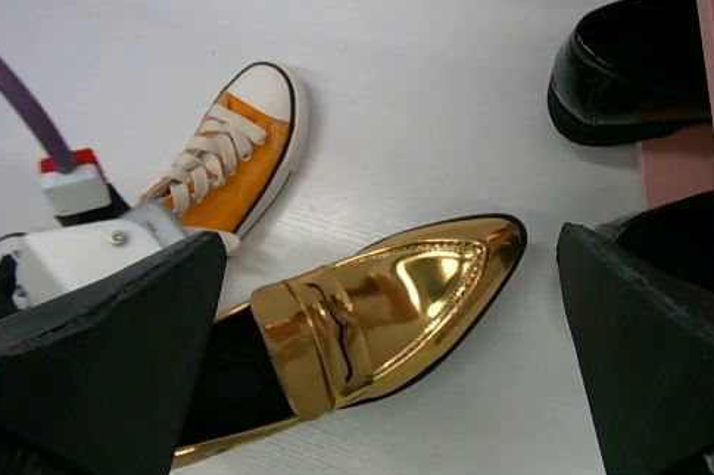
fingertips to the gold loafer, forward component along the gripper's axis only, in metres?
0.069 m
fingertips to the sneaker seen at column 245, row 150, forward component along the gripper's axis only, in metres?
0.223 m
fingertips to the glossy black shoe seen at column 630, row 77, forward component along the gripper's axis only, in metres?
0.188 m
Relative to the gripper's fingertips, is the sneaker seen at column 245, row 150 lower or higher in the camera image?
higher
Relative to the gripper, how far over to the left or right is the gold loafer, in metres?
left 0.030 m
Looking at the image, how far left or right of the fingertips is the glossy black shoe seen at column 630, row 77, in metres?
right 0.142 m
